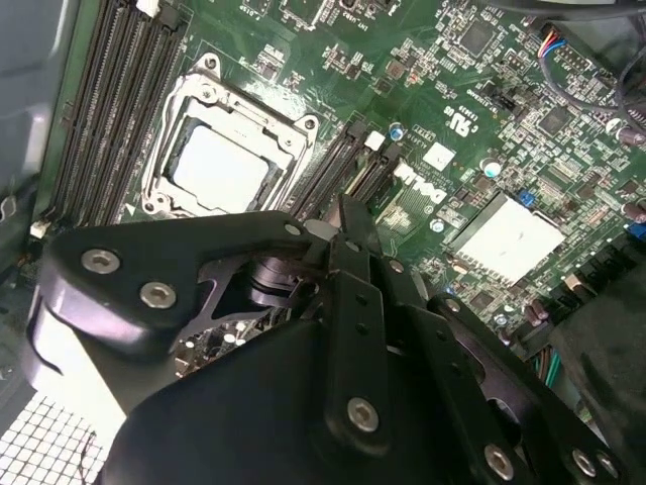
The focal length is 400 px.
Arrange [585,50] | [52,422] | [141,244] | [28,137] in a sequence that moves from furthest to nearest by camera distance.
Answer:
[52,422] > [28,137] > [585,50] > [141,244]

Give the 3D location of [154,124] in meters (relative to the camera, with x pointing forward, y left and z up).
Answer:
(0.211, 0.088, 0.061)

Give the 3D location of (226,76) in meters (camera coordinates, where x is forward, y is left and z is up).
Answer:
(0.197, 0.047, 0.080)

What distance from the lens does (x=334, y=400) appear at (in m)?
0.064

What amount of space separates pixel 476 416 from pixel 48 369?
0.082m

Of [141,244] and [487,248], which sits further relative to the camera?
[487,248]

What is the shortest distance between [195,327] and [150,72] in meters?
0.154

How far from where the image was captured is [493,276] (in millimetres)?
251

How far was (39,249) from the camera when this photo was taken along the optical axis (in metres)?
0.263

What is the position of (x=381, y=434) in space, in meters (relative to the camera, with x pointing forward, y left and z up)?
(0.063, -0.009, -0.031)

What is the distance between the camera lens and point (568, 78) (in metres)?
0.188

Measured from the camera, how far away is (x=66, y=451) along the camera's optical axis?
227 mm

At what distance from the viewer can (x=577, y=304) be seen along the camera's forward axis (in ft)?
0.811

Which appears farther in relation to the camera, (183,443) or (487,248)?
(487,248)

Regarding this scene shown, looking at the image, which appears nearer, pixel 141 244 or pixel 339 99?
pixel 141 244

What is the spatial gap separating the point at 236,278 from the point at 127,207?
0.533 feet

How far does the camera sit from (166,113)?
205 mm

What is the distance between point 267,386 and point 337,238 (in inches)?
2.53

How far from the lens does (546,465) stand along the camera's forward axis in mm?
83

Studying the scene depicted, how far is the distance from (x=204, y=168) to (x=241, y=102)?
1.64 inches

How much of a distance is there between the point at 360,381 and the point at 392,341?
0.037 meters

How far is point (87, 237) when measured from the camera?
0.076 m

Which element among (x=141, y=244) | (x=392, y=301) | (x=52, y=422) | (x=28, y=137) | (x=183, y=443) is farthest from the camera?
(x=52, y=422)
